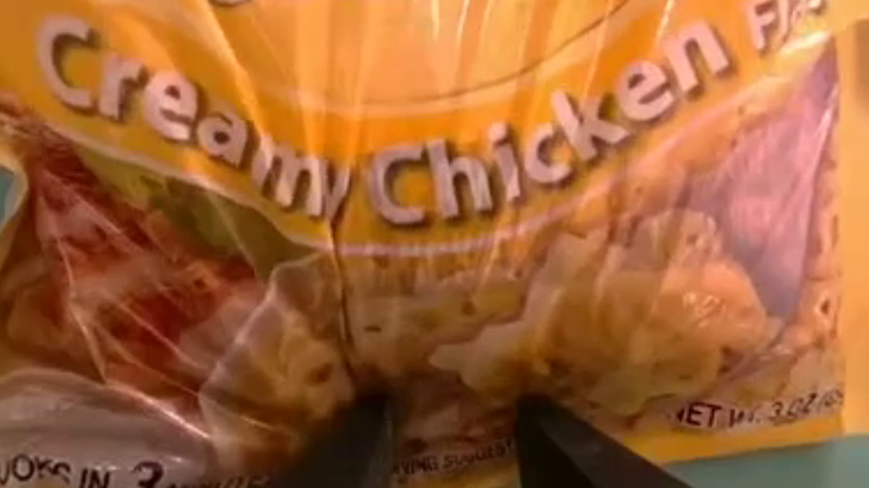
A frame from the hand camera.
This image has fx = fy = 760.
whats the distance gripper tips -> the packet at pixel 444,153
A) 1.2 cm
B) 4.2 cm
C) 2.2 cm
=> B
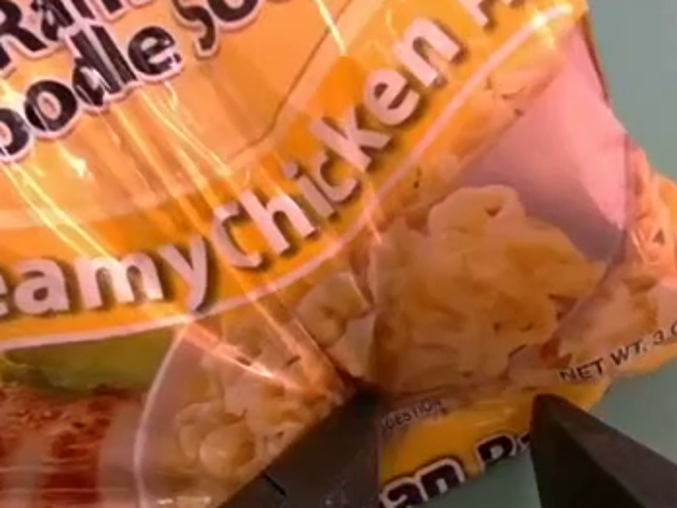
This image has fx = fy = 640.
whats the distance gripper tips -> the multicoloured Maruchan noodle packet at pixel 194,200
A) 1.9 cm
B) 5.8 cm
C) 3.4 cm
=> B
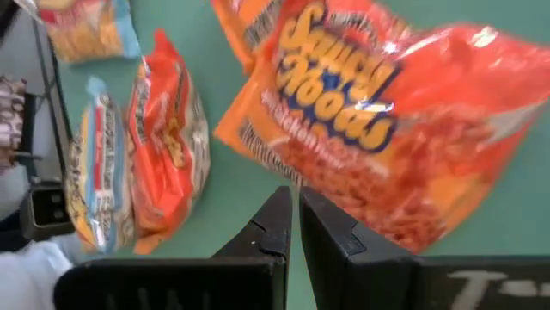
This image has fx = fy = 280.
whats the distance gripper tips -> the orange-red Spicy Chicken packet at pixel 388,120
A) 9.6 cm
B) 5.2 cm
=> B
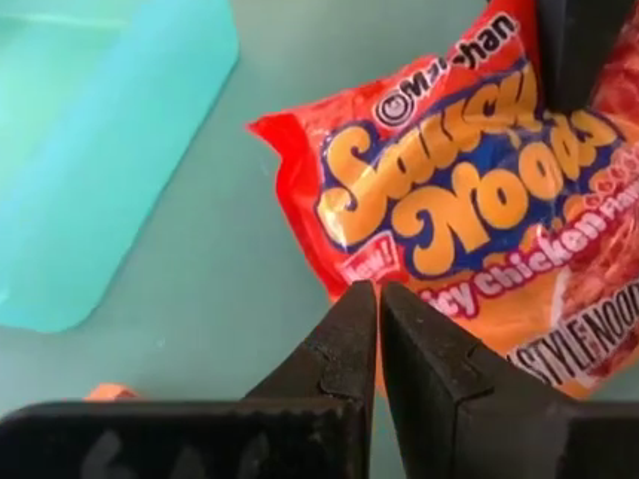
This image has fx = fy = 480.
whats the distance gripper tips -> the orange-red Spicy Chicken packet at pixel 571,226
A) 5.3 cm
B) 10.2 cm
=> A
